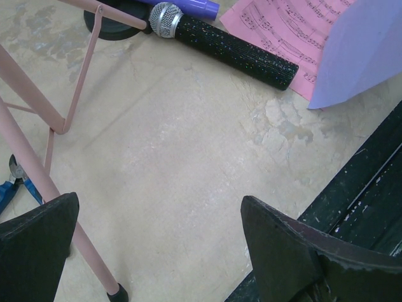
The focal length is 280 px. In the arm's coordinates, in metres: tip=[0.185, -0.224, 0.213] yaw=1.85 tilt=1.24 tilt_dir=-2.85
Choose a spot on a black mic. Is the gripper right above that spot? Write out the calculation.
Black mic: pixel (231, 45)
Where the gripper would land: (174, 239)
Gap right in the picture ≈ 0.083 m
Gap up in the picture ≈ 0.261 m
Picture right, in the arm's axes = (cos(yaw), sin(yaw)) = (cos(1.85), sin(1.85)) = (-0.276, 0.961)
Picture up, in the arm's axes = (-sin(yaw), cos(yaw)) = (-0.961, -0.276)
Move = gap right × picture right + gap up × picture up = 0.083 × (-0.276, 0.961) + 0.261 × (-0.961, -0.276) = (-0.274, 0.008) m
Target = tip + move = (0.185, -0.224) + (-0.274, 0.008) = (-0.089, -0.216) m
Length of the move = √((-0.274)² + 0.008²) = 0.274 m
Lined up (within 0.02 m)? 0.274 ≥ 0.02, so no
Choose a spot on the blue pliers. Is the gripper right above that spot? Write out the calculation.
Blue pliers: pixel (2, 198)
Where the gripper would land: (174, 239)
Gap right in the picture ≈ -0.215 m
Gap up in the picture ≈ 0.048 m
Picture right, in the arm's axes = (cos(yaw), sin(yaw)) = (cos(1.85), sin(1.85)) = (-0.276, 0.961)
Picture up, in the arm's axes = (-sin(yaw), cos(yaw)) = (-0.961, -0.276)
Move = gap right × picture right + gap up × picture up = -0.215 × (-0.276, 0.961) + 0.048 × (-0.961, -0.276) = (0.013, -0.220) m
Target = tip + move = (0.185, -0.224) + (0.013, -0.220) = (0.198, -0.444) m
Length of the move = √(0.013² + (-0.220)²) = 0.220 m
Lined up (within 0.02 m)? 0.220 ≥ 0.02, so no
